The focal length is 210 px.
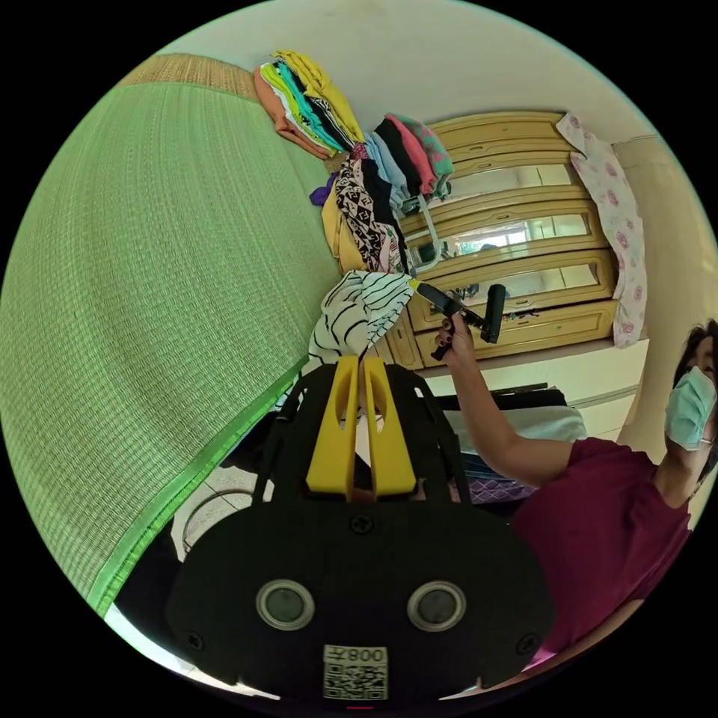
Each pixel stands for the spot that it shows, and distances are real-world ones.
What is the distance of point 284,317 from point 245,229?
0.152 metres

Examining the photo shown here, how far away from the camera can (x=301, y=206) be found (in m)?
0.367

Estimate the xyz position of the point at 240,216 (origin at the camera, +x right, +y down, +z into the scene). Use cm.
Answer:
(-18.6, -22.4, 23.8)

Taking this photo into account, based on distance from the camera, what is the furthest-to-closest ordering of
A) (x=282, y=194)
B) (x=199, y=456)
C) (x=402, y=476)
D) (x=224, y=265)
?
(x=282, y=194), (x=224, y=265), (x=199, y=456), (x=402, y=476)

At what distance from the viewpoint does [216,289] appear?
0.207 meters

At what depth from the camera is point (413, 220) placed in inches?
43.97

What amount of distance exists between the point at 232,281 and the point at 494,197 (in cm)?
148.7

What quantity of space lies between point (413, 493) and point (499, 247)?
151.8 centimetres

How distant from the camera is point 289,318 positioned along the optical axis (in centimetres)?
30.8

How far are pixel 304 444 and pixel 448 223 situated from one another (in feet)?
4.836

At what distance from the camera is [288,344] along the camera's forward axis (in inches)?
11.73

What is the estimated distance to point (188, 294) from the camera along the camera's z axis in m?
0.176

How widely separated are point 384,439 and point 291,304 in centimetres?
29.8

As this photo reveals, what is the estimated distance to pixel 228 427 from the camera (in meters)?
0.198

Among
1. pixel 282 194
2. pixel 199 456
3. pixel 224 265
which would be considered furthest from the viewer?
pixel 282 194

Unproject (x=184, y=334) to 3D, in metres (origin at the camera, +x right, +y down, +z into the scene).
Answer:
(-0.186, -0.032, 0.171)

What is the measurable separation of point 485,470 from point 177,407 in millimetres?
837

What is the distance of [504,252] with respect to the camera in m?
1.048

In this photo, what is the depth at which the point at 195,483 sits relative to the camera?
152 millimetres

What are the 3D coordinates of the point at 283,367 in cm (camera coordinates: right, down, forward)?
(-11.2, 0.3, 28.3)

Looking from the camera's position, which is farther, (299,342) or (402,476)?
(299,342)

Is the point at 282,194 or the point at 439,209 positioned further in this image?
the point at 439,209
